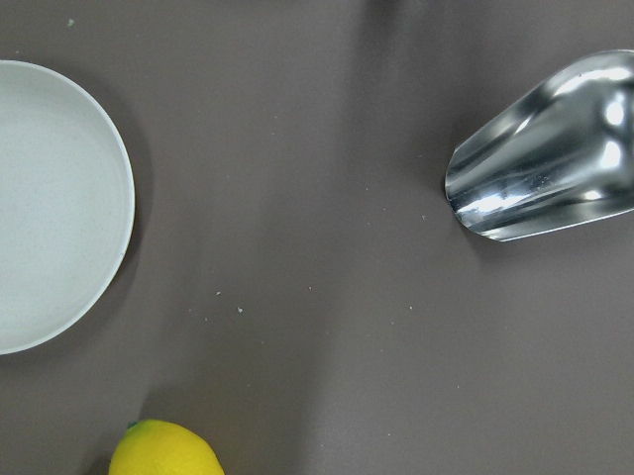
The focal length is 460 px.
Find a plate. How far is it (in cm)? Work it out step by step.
Location: (66, 185)
Edges: (67, 78), (67, 328)
Span in pixels = 328 - 78 = 250 px
Real span ≈ 16.9 cm
Distance = focal length * real span / span in pixels = 460 * 16.9 / 250 = 31.1 cm
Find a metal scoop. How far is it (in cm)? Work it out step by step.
Location: (549, 167)
Edges: (532, 90), (565, 227)
Span in pixels = sqrt((565 - 532)^2 + (227 - 90)^2) = 141 px
Real span ≈ 9.1 cm
Distance = focal length * real span / span in pixels = 460 * 9.1 / 141 = 29.7 cm
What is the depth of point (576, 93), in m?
0.29
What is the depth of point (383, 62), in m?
0.33
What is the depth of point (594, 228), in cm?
31.5
